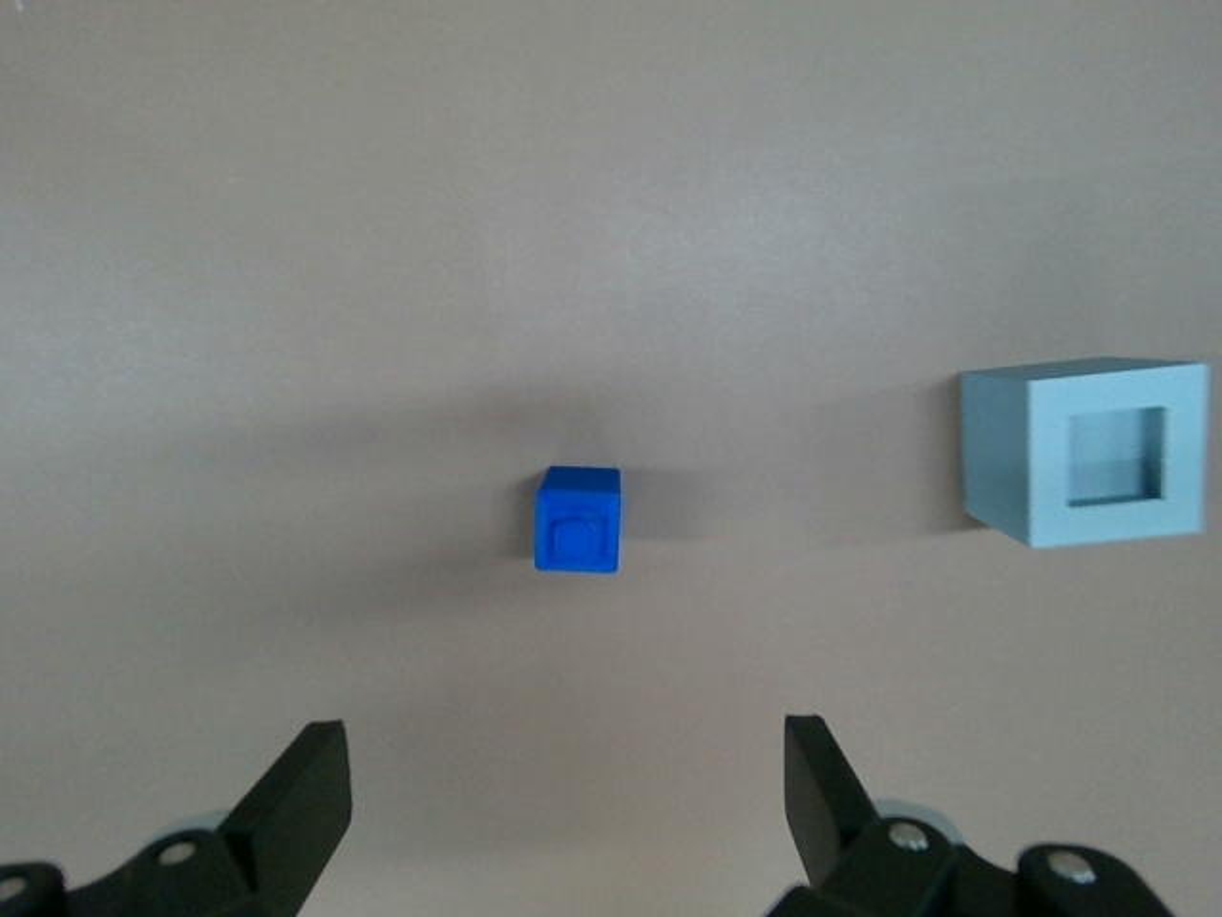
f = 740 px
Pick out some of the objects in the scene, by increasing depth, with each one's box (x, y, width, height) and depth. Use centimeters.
light blue hollow box: [960, 357, 249, 191], 39.2 cm
blue cube: [535, 466, 87, 107], 39.3 cm

